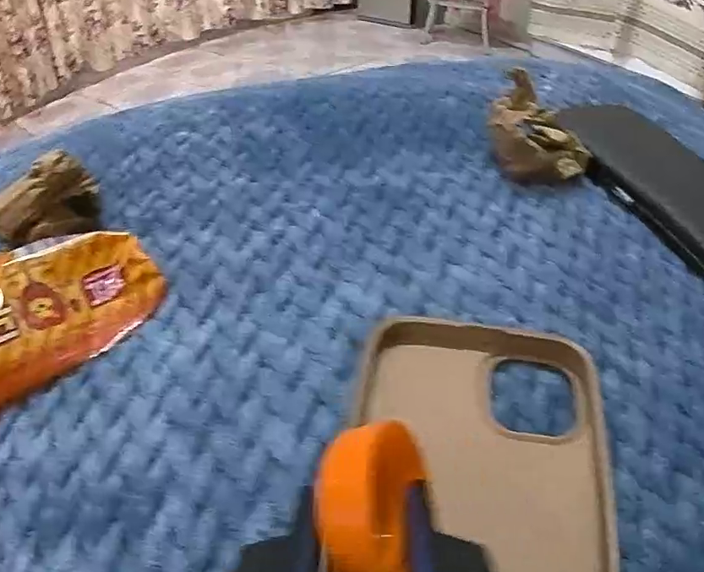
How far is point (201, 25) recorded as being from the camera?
2287mm

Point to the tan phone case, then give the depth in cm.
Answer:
(530, 444), 14.2 cm

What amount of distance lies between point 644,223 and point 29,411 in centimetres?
27.9

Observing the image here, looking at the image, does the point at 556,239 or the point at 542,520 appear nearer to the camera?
the point at 542,520

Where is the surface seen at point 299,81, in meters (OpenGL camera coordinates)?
(-0.034, 0.135, -0.323)

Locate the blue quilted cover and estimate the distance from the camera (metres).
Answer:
(275, 241), 0.217 metres

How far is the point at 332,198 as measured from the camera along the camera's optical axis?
0.237 m

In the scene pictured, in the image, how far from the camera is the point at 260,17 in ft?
8.113

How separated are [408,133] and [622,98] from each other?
0.181m

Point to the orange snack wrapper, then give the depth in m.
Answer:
(15, 341), 0.161 m

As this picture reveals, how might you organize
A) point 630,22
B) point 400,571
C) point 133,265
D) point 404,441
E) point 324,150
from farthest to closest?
1. point 630,22
2. point 324,150
3. point 133,265
4. point 404,441
5. point 400,571

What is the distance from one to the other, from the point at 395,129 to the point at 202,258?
0.134 metres

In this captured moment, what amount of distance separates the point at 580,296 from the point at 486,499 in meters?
0.099

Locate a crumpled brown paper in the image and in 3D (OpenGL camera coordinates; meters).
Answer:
(45,195), at (-0.129, 0.043, -0.193)

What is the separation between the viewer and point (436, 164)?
0.261 metres

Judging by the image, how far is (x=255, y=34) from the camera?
7.817ft

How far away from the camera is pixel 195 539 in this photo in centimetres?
12.4

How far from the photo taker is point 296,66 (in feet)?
6.451

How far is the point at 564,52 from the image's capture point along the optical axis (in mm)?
1848

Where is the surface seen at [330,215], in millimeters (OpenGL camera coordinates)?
(-9, 31, -229)

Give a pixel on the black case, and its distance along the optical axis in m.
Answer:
(690, 198), 0.228 m

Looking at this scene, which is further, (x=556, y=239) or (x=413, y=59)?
(x=413, y=59)
